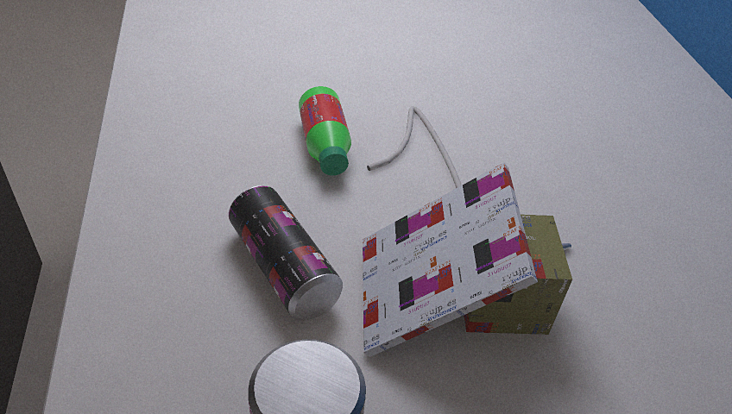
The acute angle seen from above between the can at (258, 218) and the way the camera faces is 35°.
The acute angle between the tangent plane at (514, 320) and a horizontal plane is 90°.
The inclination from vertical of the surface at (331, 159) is 1°.
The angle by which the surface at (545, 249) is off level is 0°.
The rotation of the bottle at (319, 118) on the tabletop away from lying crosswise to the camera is 79°.
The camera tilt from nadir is 46°.
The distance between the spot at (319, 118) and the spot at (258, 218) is 167 millimetres.
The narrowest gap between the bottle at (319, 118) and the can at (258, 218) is 67 millimetres.
